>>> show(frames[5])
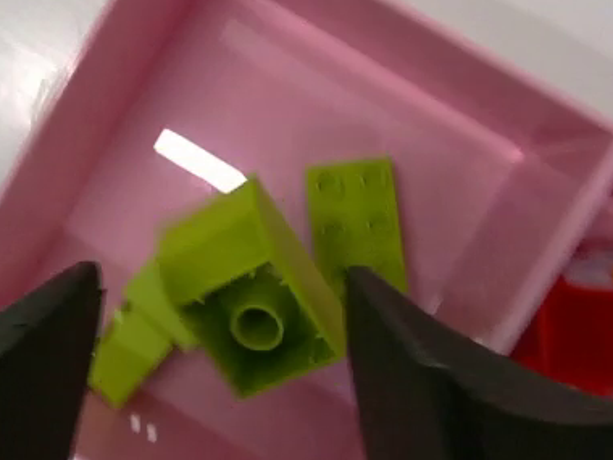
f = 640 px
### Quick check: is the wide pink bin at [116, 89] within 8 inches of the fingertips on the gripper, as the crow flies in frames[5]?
Yes

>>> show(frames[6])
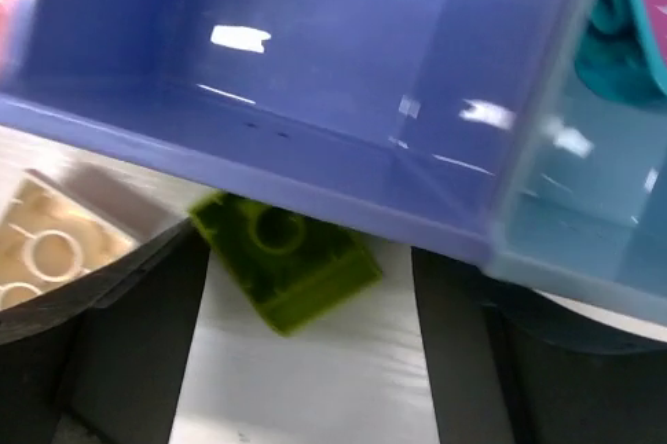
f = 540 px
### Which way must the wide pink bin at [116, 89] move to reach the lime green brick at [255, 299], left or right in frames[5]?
right

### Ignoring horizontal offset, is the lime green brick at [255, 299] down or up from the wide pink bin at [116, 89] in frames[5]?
down

